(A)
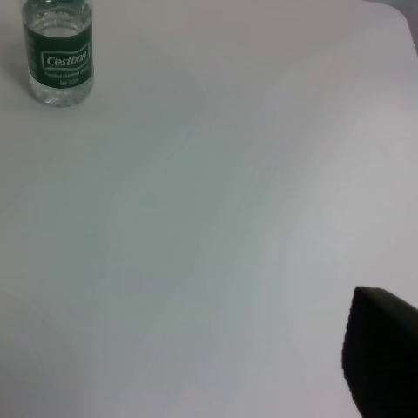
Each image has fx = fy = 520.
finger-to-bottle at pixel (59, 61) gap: 33.7 centimetres
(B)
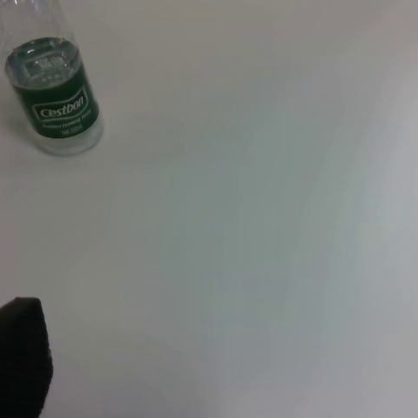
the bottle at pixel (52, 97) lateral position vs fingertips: 14.2 centimetres left
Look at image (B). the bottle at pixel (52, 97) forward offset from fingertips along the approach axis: 26.6 centimetres
